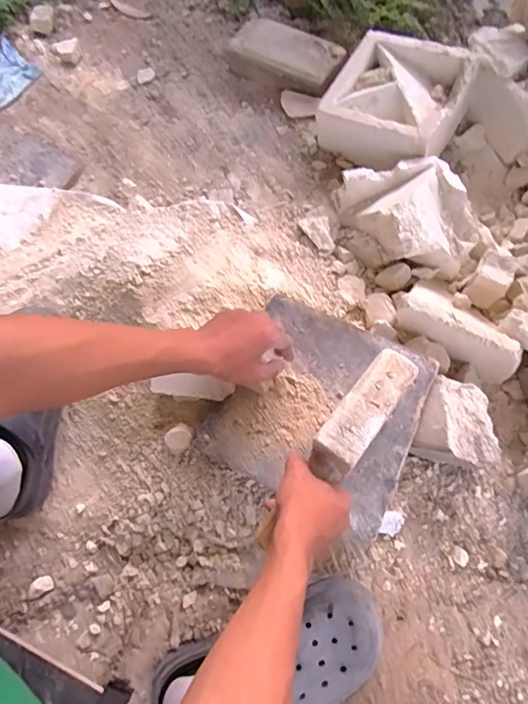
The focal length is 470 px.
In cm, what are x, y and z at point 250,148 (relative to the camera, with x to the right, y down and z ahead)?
(-2.5, -37.3, 87.0)

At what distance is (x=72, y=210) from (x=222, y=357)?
1.603 feet

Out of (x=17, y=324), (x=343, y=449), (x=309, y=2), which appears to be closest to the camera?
(x=17, y=324)

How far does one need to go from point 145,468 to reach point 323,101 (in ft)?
2.098

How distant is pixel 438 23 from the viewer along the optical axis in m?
0.977

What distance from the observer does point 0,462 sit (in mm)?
534

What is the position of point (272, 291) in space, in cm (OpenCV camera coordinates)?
(1.3, -8.7, 68.3)

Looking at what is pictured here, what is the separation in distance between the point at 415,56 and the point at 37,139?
68.7 cm

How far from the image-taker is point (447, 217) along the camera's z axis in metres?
0.715

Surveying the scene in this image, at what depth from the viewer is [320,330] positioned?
645 millimetres

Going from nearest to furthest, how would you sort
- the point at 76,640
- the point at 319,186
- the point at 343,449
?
the point at 343,449 → the point at 76,640 → the point at 319,186

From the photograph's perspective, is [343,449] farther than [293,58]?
No

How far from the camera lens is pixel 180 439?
0.600 m

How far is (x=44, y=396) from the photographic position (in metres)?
0.345

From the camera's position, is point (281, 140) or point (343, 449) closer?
point (343, 449)

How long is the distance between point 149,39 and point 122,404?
2.701ft

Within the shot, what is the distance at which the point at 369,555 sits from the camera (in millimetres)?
604

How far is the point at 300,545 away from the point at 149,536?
270mm

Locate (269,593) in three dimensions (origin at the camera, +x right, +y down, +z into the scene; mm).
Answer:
(4, 191, 375)

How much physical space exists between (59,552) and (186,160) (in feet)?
2.212

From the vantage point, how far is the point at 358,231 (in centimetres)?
76.4

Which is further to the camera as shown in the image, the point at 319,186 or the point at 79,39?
the point at 79,39

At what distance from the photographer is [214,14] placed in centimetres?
101.0
